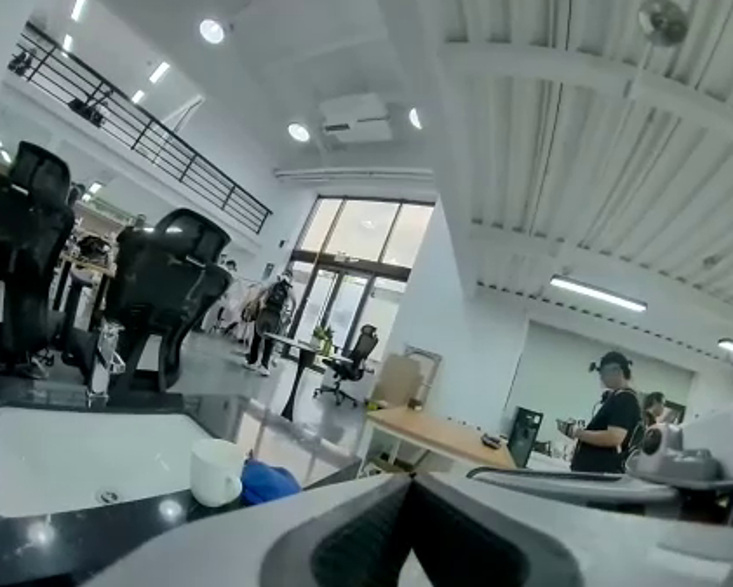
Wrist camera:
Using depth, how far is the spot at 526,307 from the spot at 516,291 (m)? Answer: about 0.33 metres
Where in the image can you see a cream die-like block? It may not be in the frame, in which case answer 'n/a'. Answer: n/a
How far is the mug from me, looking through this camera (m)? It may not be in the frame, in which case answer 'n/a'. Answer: about 0.29 metres
